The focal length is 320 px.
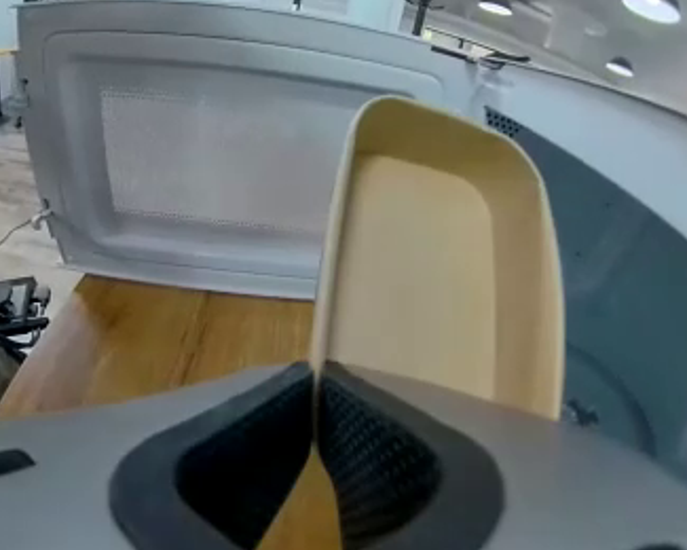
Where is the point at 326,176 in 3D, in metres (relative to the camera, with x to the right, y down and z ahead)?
(-0.014, -0.084, 0.266)

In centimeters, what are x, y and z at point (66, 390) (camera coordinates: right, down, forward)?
(-21.7, 10.4, 20.4)

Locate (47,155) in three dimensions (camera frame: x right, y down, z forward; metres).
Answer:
(-0.248, -0.089, 0.190)

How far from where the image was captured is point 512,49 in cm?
398.3

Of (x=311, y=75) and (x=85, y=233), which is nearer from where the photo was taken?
(x=311, y=75)

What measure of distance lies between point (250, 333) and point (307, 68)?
24.0 cm

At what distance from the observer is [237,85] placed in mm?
197

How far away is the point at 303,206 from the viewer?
0.928ft

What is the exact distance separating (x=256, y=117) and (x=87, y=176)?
0.159 m

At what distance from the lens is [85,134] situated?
0.191 metres

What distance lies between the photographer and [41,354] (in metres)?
0.212

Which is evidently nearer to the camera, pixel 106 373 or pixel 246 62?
pixel 246 62

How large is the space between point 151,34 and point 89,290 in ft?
0.837

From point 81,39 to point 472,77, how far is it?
0.972 ft

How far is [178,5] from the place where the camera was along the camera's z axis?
5.76 inches

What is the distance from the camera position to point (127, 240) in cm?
26.6

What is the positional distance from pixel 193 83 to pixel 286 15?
0.276 ft

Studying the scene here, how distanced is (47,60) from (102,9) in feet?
0.199

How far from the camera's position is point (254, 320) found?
31.7cm

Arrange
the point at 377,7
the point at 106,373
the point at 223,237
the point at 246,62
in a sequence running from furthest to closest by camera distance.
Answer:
the point at 377,7 → the point at 223,237 → the point at 106,373 → the point at 246,62

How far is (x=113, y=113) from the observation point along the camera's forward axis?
0.616ft

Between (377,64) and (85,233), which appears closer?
(377,64)

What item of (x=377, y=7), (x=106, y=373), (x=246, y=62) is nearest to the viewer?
(x=246, y=62)
